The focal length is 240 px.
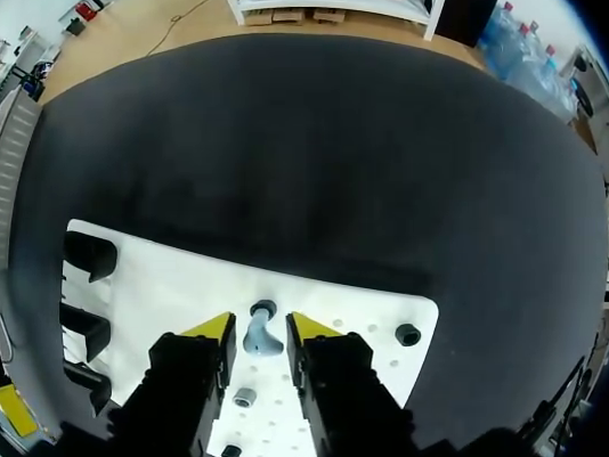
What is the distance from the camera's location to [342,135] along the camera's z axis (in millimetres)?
139

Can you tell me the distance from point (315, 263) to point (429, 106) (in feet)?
0.438

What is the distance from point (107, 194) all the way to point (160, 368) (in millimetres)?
164

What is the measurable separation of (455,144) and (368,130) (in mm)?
63

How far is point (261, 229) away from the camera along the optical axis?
0.135 m

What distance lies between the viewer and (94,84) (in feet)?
0.568

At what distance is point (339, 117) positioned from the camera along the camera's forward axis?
0.141 meters

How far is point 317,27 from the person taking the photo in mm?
1017

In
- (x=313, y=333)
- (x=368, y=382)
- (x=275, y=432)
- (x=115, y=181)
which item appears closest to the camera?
(x=368, y=382)

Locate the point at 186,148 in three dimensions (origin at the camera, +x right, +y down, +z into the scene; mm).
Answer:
(-80, -56, 147)

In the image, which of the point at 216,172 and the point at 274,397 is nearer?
the point at 274,397

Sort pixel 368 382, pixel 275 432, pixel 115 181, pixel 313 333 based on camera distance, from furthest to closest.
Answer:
pixel 115 181 → pixel 275 432 → pixel 313 333 → pixel 368 382

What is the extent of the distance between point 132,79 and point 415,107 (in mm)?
260

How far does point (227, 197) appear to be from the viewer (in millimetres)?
140

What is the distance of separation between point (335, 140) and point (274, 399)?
16.1 cm

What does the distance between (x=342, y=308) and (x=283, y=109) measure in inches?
4.96

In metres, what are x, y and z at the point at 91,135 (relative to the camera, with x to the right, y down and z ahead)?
(-0.212, -0.098, 0.160)

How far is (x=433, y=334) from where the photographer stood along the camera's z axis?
12.1 cm

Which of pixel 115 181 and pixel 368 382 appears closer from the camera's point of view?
pixel 368 382

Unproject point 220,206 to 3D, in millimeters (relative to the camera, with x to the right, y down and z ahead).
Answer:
(-50, -13, 139)

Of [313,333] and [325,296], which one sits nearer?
[313,333]

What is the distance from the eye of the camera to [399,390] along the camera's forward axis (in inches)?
4.44

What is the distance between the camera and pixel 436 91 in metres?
0.139
